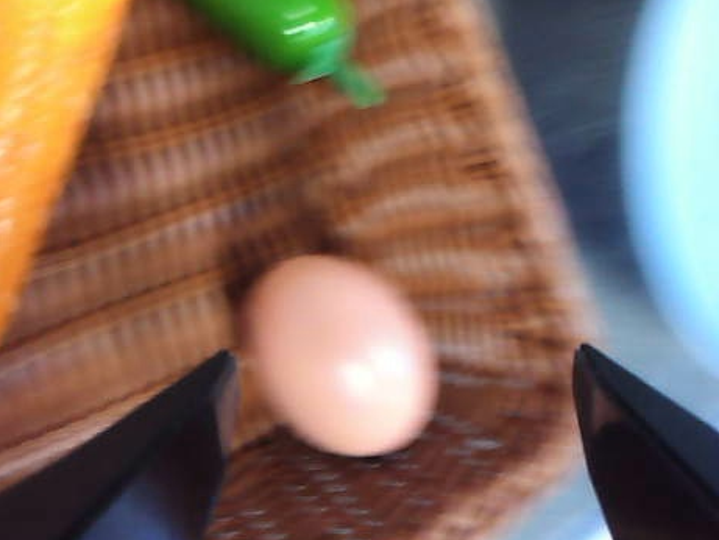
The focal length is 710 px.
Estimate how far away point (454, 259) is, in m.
0.216
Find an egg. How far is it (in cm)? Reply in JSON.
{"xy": [339, 345], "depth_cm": 18.5}
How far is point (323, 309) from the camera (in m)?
0.189
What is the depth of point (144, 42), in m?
0.206
